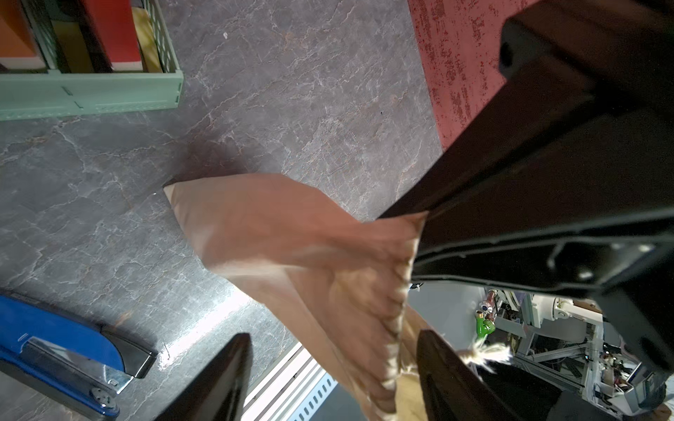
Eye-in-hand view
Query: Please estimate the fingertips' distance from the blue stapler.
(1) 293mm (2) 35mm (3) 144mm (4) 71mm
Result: (1)
